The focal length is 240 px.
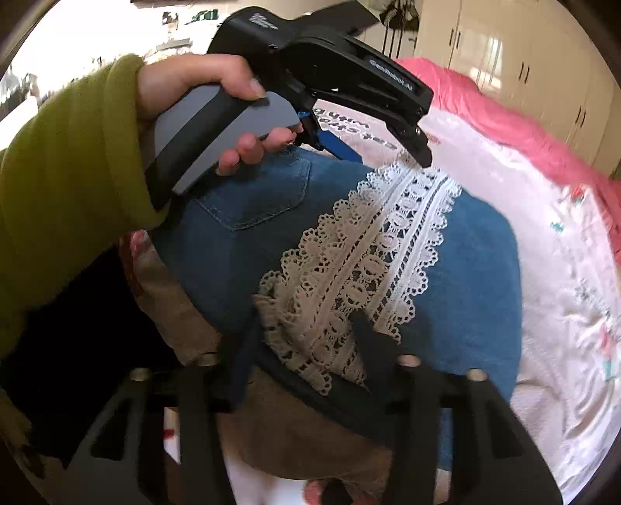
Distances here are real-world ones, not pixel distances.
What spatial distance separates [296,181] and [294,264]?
0.253 ft

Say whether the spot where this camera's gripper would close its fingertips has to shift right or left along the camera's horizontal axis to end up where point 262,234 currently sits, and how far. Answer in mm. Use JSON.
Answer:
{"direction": "left", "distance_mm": 31}

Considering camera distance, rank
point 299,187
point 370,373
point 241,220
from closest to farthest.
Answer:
point 370,373 → point 241,220 → point 299,187

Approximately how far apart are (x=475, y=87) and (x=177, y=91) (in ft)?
5.69

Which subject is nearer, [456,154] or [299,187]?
[299,187]

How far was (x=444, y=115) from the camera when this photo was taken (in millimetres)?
477

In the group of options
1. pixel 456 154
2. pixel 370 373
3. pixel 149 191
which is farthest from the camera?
pixel 456 154

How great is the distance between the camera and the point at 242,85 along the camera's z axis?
9.9 cm

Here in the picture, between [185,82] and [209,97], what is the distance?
0.02 metres

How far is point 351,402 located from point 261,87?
0.567 feet

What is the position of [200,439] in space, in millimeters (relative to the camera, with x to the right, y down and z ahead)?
(-26, 45, 40)

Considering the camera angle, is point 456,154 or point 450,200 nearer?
point 450,200

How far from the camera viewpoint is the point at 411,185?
0.576ft

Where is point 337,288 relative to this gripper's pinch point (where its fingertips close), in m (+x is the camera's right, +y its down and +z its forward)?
(0.015, -0.018, 0.000)

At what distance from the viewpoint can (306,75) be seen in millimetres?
109

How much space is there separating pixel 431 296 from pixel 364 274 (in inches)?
1.78

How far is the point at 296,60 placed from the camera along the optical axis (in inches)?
3.86

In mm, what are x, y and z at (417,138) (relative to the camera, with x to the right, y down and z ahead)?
(75, -81, 138)

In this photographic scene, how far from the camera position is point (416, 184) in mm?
177

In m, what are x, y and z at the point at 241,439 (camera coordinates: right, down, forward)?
(-0.039, 0.109, 0.105)

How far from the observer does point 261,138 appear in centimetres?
12.6

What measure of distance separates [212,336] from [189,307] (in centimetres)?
2.6

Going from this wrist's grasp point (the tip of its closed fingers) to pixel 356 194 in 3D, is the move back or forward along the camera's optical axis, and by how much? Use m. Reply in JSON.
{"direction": "forward", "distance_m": 0.039}

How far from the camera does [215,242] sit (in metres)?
0.14

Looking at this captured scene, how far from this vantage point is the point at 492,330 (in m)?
0.12

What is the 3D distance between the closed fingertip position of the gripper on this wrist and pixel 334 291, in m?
0.02

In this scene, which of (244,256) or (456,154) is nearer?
(244,256)
